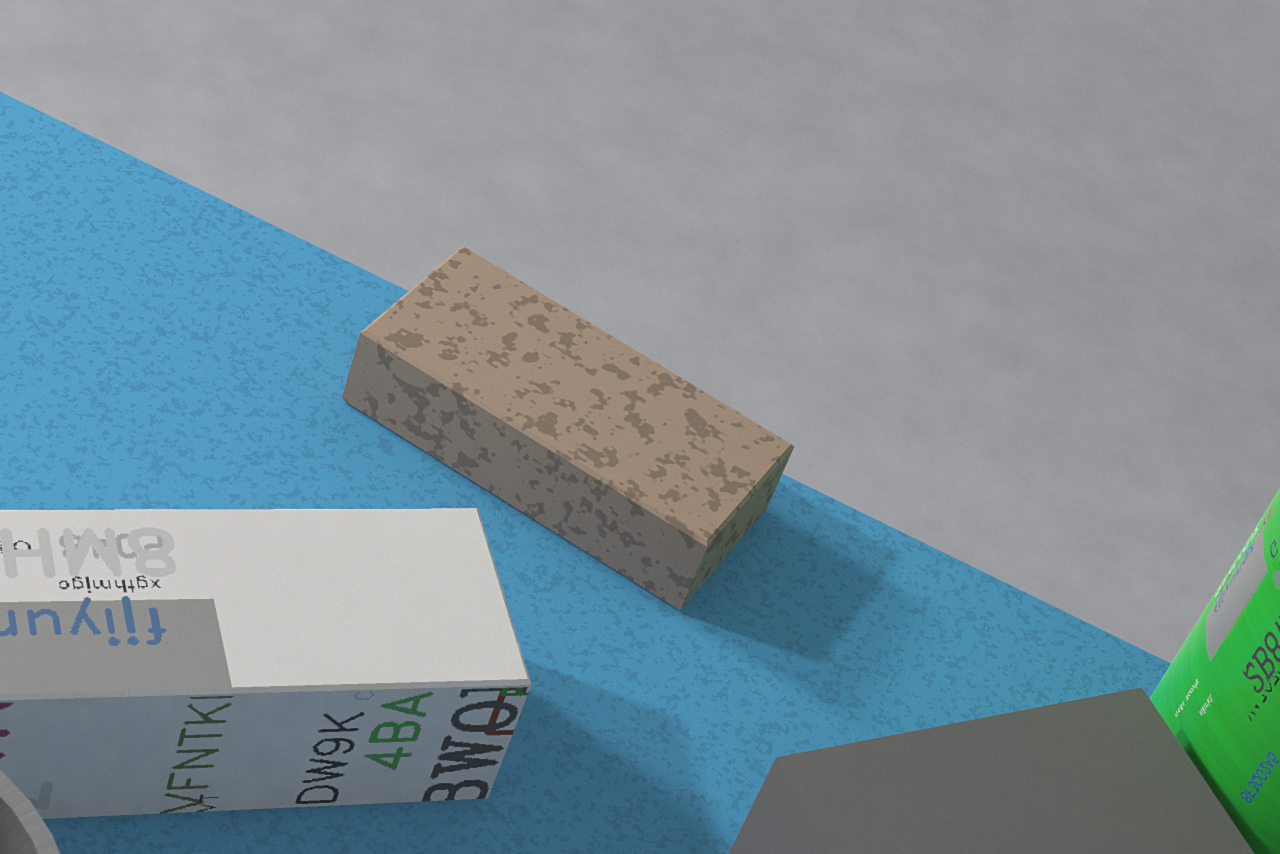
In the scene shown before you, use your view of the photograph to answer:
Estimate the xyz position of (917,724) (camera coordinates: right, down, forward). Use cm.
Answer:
(5.9, 6.3, 57.4)

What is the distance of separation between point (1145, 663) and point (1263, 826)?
0.333ft

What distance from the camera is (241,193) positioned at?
198.6 centimetres

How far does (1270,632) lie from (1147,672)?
0.362 ft

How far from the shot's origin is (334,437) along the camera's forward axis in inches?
23.12

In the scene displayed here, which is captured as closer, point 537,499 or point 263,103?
point 537,499

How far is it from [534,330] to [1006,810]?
168mm

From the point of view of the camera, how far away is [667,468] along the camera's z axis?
57.7 centimetres

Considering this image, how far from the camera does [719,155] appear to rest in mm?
2185

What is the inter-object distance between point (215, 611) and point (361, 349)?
0.10 m

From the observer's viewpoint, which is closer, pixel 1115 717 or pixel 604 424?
pixel 1115 717

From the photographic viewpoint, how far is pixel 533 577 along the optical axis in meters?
0.57

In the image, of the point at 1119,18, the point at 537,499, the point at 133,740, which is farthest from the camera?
the point at 1119,18

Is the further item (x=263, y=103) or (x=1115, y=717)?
(x=263, y=103)

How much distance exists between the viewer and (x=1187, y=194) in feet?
7.66

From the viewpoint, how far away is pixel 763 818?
486mm

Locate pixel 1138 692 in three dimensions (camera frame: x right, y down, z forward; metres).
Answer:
(0.095, 0.051, 0.518)

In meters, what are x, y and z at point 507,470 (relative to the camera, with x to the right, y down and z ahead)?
(-0.028, 0.009, 0.582)

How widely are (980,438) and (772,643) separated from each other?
145.9cm

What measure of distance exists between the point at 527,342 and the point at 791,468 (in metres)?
1.35

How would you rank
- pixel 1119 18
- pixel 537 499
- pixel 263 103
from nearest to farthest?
pixel 537 499
pixel 263 103
pixel 1119 18

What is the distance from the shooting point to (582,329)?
1.975 ft

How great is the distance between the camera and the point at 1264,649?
49.8 cm
